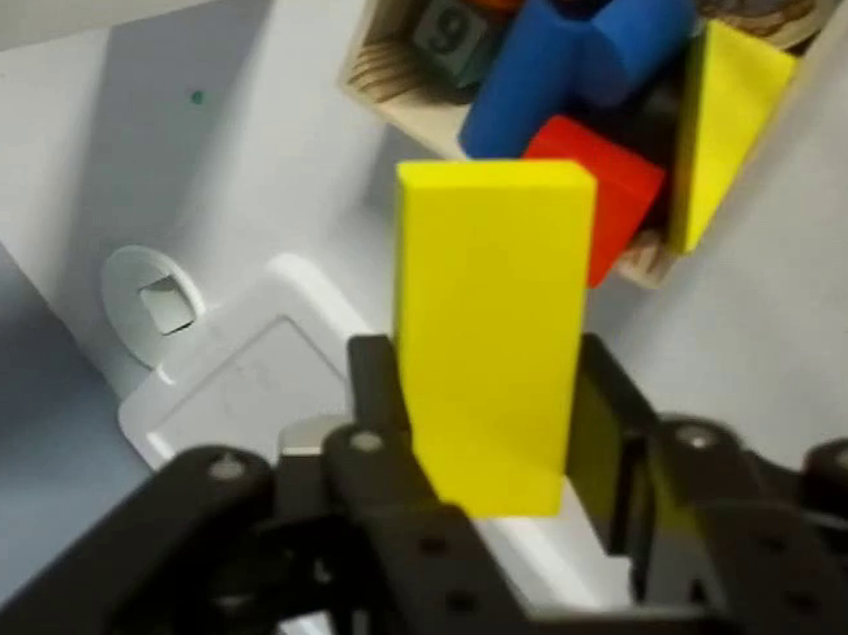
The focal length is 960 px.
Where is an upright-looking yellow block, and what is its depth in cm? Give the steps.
Position in the image: (743, 68)
Edge pixels: (671, 209), (756, 38)
Span in the image = √((756 - 671)² + (209 - 38)²) = 191 px
Physical span ≈ 5.4 cm
Distance = focal length × physical span / span in the image = 960 × 5.4 / 191 = 27.1 cm
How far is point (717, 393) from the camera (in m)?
0.374
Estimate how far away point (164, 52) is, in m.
0.468
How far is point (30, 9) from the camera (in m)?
0.301
